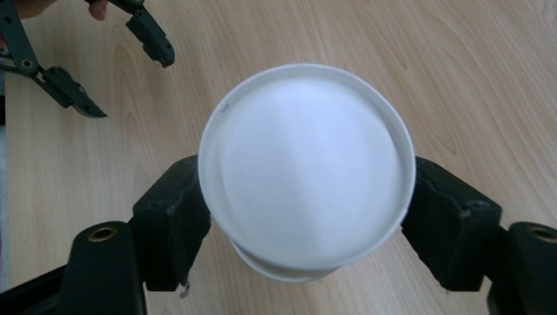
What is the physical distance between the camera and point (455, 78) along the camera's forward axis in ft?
0.94

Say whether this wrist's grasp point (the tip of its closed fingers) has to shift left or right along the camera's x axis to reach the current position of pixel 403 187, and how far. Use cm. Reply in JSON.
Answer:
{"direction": "right", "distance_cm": 2.5}

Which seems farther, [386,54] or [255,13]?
[255,13]

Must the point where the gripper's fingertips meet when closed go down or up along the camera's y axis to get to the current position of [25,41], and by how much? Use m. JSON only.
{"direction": "up", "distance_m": 0.072}

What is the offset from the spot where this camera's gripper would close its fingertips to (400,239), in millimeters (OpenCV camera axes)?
(95, 64, 130)

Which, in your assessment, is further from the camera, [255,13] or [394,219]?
[255,13]

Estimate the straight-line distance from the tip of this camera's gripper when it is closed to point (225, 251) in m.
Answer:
0.16

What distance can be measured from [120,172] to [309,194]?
0.25 metres

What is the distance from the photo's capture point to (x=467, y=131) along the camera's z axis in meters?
0.27

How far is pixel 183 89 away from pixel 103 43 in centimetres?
11.3

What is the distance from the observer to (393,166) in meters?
0.08

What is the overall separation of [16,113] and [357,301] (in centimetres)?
37.6

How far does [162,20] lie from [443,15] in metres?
0.31

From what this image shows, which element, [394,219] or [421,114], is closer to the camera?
[394,219]

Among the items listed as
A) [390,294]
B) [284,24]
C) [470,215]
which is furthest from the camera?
[284,24]

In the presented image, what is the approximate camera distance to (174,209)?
2.65 inches

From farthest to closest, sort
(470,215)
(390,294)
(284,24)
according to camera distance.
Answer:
(284,24) → (390,294) → (470,215)

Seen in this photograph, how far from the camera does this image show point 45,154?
10.92 inches

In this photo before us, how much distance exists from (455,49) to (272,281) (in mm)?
294

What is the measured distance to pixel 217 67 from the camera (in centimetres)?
30.0

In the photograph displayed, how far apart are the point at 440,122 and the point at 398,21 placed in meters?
0.12

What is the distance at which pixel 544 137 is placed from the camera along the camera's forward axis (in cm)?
26.5

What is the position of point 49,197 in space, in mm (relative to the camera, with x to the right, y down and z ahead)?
(-214, 38, 265)

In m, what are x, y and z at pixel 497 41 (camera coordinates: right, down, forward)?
(0.230, -0.122, 0.297)

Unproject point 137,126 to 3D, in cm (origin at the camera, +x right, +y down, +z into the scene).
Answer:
(-14.0, -3.0, 28.3)

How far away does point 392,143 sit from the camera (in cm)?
8.0

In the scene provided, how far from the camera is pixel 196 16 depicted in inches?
12.65
